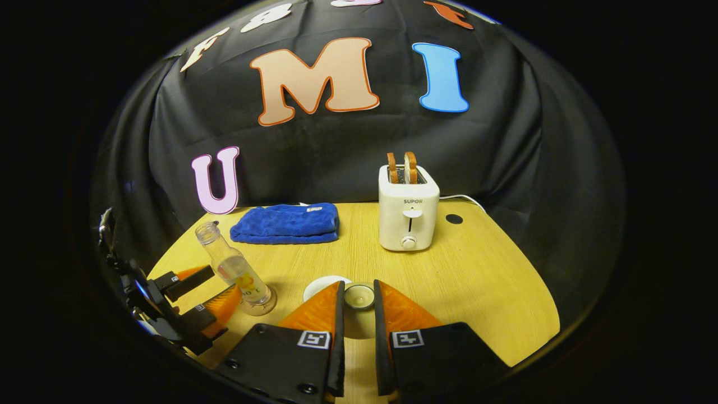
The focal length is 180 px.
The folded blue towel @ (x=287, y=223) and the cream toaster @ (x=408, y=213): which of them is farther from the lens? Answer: the folded blue towel
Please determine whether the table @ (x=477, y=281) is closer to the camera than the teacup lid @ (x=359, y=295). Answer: no
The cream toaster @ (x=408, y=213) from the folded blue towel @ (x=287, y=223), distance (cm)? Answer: roughly 36.0 cm
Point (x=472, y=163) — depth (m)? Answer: roughly 0.516 m
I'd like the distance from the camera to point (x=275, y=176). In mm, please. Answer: roughly 629 mm
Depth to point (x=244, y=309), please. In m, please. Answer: roughly 0.248 m
